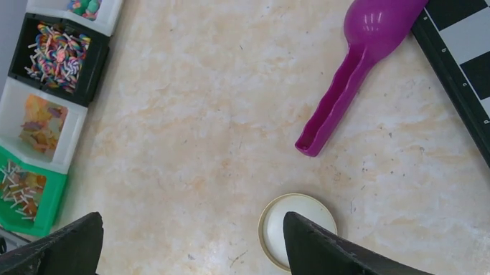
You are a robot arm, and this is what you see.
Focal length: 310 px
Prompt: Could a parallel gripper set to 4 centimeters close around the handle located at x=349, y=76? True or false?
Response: True

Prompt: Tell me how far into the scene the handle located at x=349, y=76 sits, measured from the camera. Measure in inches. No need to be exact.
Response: 12 inches

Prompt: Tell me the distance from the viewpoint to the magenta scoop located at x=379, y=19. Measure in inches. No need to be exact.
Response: 11 inches

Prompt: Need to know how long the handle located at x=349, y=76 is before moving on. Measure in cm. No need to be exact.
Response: 11 centimeters

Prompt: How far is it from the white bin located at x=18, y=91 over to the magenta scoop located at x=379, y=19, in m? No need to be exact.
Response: 0.59 meters

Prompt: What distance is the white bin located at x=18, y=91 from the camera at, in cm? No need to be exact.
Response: 58 centimeters

